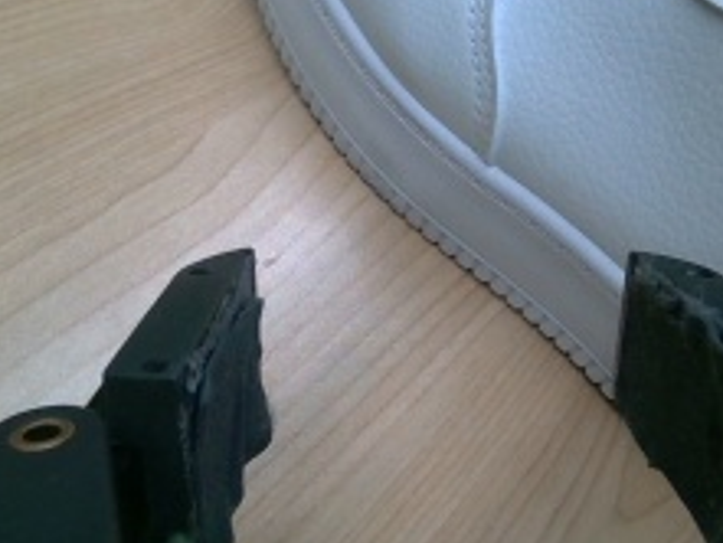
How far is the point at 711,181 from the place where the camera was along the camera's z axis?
4.82 inches

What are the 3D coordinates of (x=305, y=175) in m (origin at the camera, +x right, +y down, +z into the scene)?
(-0.013, -0.023, 0.174)

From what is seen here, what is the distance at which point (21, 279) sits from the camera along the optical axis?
14.6 centimetres

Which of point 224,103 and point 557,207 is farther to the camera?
point 224,103

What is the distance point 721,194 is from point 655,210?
1.2 centimetres

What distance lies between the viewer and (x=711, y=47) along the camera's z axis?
119mm

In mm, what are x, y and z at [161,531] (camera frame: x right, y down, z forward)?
(-20, 26, 70)

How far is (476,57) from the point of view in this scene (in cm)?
14.2

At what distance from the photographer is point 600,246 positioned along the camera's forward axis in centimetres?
14.0

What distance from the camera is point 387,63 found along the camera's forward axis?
15.5 cm

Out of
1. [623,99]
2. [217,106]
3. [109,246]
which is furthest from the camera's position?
[217,106]

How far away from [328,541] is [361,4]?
0.368 ft

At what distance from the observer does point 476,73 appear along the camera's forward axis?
0.468 ft

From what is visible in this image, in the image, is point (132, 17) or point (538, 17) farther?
point (132, 17)

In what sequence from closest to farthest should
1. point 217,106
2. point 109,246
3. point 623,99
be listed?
point 623,99 < point 109,246 < point 217,106

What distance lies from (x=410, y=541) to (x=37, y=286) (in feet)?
0.30

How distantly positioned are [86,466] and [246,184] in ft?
0.37

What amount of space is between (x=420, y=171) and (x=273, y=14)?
59mm

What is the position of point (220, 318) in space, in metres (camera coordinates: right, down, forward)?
(-0.016, 0.006, 0.082)

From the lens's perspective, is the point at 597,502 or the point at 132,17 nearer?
the point at 597,502

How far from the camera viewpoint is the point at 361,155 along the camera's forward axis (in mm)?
172

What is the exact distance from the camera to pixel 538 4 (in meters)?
0.14

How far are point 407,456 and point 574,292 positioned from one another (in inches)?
1.97
